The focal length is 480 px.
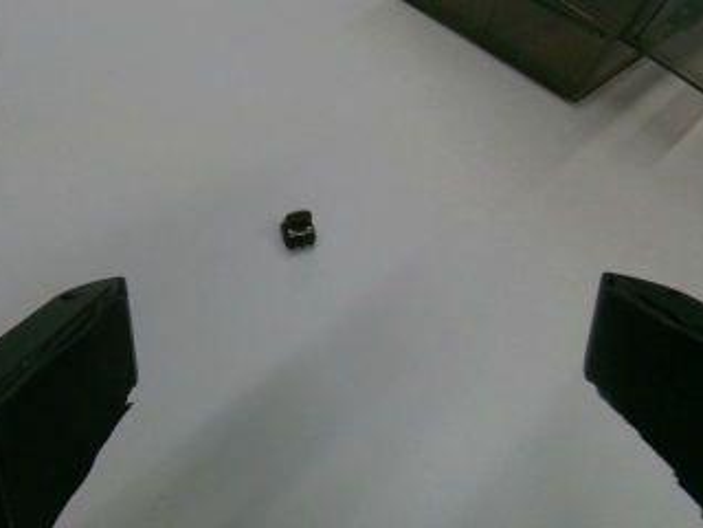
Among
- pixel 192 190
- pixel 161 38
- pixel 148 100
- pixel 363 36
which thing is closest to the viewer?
pixel 192 190

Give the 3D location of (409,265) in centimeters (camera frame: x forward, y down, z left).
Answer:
(18.4, 0.0, -2.2)

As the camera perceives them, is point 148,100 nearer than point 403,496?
No

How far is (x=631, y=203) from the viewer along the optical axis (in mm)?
223

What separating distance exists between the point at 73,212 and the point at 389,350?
0.129 meters

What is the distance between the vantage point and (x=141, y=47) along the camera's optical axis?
236 mm

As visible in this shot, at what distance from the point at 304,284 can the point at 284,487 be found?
67mm

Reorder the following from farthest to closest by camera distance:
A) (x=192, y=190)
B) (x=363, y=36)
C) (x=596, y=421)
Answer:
1. (x=363, y=36)
2. (x=192, y=190)
3. (x=596, y=421)

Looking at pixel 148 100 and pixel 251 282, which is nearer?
pixel 251 282

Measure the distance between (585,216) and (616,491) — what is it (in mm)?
111

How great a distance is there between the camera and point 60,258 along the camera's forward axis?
16.1cm

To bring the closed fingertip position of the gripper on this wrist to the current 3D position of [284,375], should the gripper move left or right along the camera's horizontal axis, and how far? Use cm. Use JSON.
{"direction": "left", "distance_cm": 2.1}

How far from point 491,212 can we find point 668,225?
0.080 metres

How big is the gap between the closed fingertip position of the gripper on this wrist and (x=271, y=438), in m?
0.056

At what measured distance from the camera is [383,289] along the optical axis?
0.176 meters

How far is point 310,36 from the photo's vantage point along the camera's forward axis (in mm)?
262

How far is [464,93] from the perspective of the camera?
9.91 inches

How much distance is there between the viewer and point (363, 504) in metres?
0.134

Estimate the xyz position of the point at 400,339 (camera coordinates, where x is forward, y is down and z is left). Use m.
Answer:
(0.166, 0.026, -0.016)

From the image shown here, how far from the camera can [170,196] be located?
0.184 metres

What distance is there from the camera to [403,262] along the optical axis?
18.4 centimetres

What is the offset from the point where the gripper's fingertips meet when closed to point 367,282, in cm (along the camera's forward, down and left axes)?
(6.3, -0.1, -0.6)

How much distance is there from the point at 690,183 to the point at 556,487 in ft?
0.554

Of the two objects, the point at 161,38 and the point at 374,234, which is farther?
the point at 161,38

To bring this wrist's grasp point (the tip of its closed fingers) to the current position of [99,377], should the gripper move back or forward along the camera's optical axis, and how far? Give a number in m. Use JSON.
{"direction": "back", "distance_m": 0.040}

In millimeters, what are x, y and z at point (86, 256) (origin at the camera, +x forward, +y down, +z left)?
(163, -3, 95)

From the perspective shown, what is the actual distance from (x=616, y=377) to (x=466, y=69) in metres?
0.219
